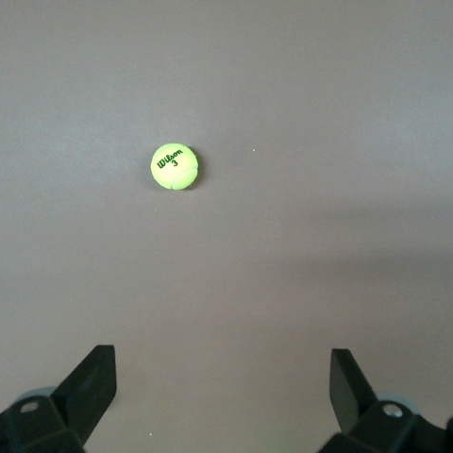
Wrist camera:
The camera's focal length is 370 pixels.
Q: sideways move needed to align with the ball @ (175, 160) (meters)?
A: 0.091 left
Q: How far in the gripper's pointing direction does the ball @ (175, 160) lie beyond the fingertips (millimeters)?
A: 363
